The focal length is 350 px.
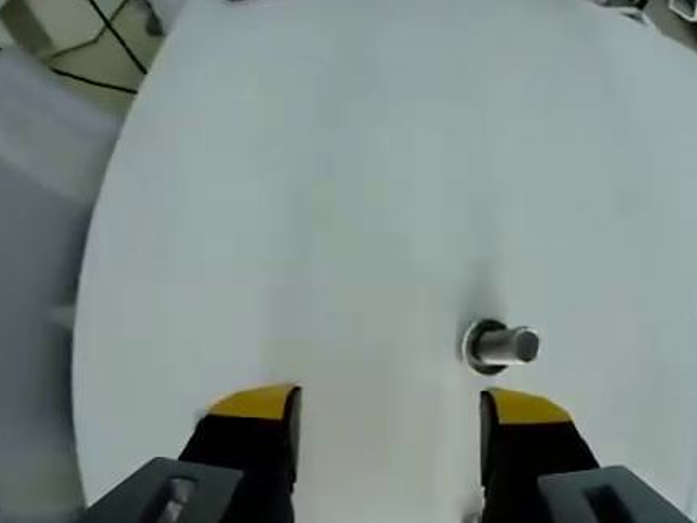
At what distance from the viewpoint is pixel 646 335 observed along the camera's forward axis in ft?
0.668

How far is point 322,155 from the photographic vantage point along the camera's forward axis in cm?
24.7

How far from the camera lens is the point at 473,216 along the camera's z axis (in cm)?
23.2

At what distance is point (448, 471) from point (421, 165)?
21.2 cm

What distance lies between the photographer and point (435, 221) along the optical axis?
0.762 feet

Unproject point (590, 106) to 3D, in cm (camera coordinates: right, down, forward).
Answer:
(23.4, -15.0, 25.8)

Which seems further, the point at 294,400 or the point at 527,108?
the point at 527,108

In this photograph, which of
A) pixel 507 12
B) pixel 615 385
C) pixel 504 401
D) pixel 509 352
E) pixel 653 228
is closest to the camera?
pixel 504 401

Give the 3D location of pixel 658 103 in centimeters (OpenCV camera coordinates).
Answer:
(36.8, -18.5, 26.3)

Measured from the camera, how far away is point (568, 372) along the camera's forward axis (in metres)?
0.202

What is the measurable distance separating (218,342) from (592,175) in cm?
31.7

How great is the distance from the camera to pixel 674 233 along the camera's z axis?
0.732 feet

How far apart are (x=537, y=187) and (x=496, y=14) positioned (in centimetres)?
22.4

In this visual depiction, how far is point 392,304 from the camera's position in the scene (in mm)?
220

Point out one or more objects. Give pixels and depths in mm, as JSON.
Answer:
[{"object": "large bolt", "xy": [499, 347], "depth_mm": 170}]

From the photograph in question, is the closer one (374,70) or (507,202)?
(507,202)

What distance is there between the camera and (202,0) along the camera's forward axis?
31.0cm

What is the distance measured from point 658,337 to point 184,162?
0.416 m
